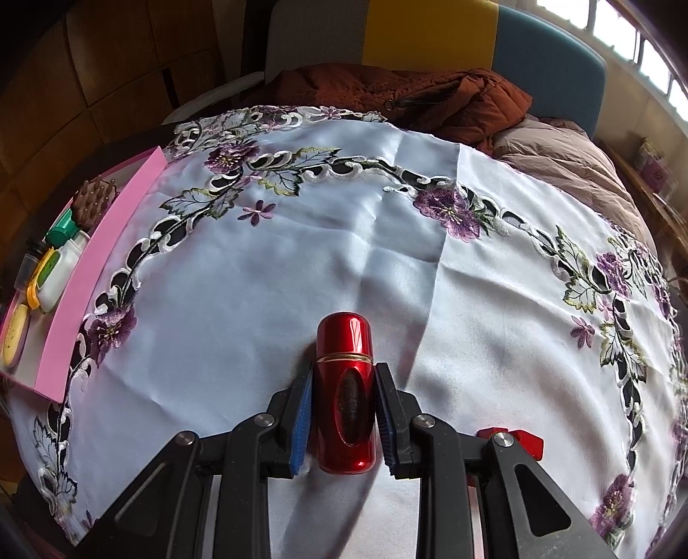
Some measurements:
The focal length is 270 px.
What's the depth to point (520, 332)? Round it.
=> 14 centimeters
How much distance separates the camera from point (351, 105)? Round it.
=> 40 centimeters
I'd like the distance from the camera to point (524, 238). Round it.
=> 18 centimeters
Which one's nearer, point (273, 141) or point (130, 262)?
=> point (130, 262)
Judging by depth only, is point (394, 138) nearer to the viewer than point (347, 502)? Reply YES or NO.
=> NO
